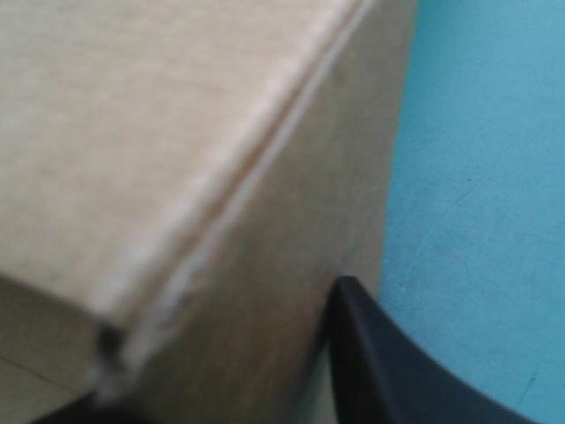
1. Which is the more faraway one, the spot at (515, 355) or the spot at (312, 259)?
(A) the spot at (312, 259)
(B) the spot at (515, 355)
B
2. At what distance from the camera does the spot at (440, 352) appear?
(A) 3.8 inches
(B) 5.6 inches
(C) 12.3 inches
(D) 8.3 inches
D
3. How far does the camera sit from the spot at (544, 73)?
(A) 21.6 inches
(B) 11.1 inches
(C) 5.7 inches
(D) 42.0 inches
B
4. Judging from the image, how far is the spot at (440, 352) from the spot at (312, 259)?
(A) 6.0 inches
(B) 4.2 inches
A
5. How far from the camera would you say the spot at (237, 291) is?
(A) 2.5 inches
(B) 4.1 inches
A
